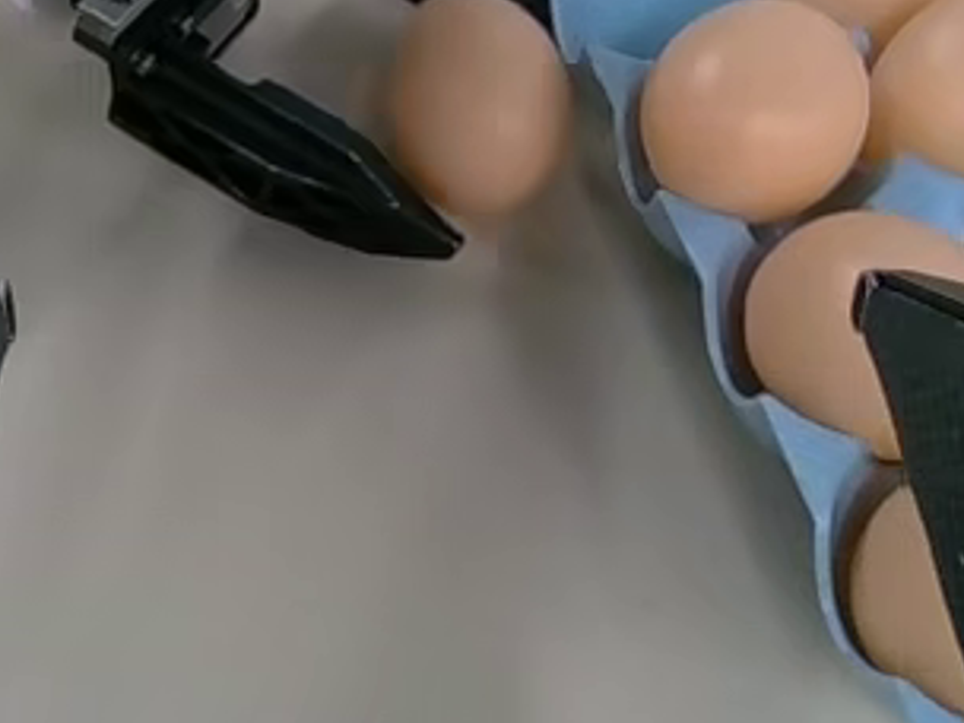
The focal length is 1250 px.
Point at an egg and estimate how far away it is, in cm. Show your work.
Location: (753, 112)
Opposite edges: (638, 110), (867, 110)
Apparent size = 867 - 638 = 229 px
Physical size ≈ 4.1 cm
Distance from the camera = focal length · physical size / apparent size = 1250 · 4.1 / 229 = 22.4 cm
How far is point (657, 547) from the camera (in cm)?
21.8
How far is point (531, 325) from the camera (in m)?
0.252
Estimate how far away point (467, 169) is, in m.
0.246
